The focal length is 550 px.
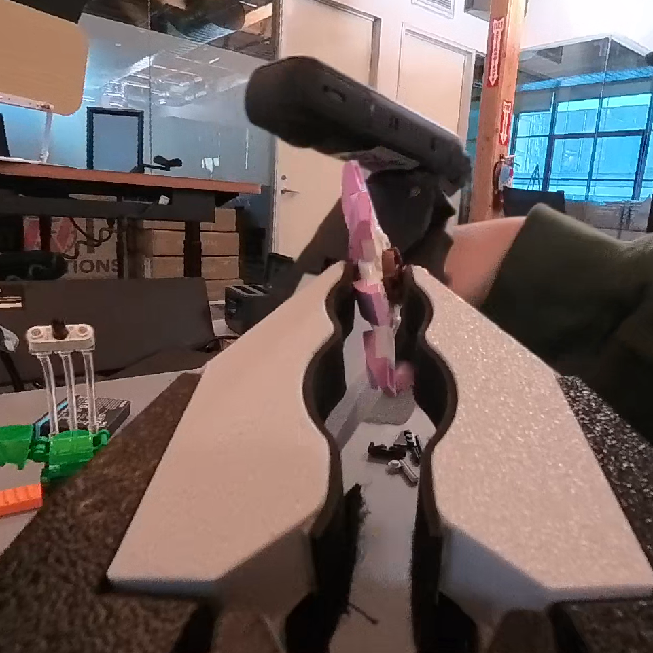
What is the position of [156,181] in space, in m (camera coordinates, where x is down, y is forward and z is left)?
(-0.433, 1.682, 0.491)

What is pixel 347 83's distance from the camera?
22.6 centimetres

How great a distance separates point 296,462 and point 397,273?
67 millimetres

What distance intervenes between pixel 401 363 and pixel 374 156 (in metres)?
0.151

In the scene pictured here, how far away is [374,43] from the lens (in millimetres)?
4712

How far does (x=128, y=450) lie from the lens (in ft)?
0.275

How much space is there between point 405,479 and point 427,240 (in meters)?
0.145

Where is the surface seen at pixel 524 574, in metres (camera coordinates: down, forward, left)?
(0.029, 0.063, -0.024)

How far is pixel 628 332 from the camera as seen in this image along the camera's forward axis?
0.791ft

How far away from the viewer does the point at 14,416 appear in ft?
1.254

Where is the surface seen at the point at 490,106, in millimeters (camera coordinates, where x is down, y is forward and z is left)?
(-1597, 3852, -1210)

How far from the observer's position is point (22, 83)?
145.9cm

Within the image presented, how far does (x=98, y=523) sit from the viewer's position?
0.073 metres

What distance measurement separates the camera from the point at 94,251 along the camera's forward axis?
12.927ft

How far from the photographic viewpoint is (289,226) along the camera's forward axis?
4.643 m
